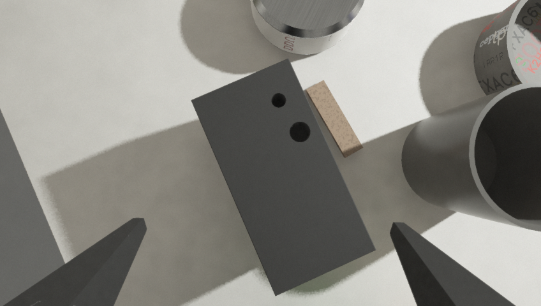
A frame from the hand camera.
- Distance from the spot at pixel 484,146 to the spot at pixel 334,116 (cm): 12.0
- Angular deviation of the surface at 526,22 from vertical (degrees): 90
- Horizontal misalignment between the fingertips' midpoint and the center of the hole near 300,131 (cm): 4.8
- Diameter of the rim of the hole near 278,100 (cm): 0.8
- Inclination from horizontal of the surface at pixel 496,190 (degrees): 87
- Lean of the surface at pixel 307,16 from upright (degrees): 90
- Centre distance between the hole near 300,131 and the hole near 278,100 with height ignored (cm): 2.1
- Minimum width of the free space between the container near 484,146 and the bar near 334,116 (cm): 3.2
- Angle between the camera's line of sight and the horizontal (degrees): 86
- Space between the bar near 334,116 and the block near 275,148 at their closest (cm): 1.8
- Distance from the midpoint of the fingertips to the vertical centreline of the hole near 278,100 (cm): 6.2
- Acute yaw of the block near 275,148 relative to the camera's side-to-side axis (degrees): 66
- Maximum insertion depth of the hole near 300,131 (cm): 1.2
